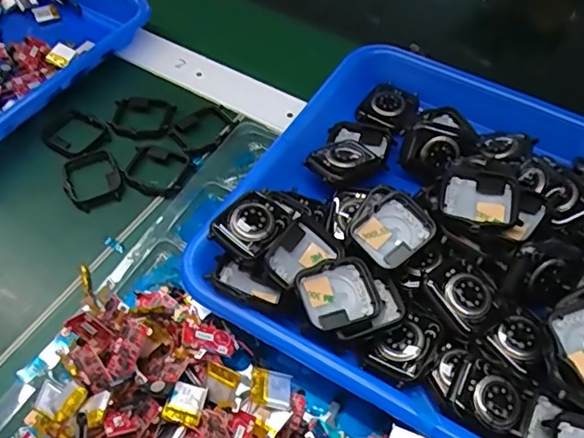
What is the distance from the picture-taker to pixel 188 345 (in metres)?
0.280

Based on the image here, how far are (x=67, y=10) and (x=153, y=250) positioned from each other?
0.912 ft

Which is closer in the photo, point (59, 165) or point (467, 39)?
point (59, 165)

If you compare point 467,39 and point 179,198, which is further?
point 467,39

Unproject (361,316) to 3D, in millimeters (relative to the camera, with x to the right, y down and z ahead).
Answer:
(36, 51, 289)

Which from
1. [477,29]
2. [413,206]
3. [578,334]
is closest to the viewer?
[578,334]

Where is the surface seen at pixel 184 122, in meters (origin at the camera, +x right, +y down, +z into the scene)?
(-0.081, -0.072, 0.409)

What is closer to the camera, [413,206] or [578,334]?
[578,334]

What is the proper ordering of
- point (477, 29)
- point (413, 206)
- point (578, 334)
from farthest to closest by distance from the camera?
point (477, 29)
point (413, 206)
point (578, 334)

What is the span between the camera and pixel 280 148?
1.151 ft

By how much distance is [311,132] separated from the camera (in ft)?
1.206

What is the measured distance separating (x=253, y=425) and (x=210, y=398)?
2.8cm

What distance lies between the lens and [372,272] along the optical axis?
0.980 ft

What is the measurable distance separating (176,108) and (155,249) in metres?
0.130

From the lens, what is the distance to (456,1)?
1161 millimetres

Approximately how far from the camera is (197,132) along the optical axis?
0.408m

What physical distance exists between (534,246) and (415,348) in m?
0.082

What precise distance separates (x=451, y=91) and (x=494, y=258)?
0.151 metres

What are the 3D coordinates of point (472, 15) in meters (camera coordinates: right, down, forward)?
(0.374, -0.423, 1.143)

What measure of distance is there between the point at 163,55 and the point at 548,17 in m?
0.847

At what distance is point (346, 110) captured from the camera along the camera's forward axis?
0.391 m

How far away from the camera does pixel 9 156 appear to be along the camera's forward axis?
0.411 meters

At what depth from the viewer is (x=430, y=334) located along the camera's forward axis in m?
0.287
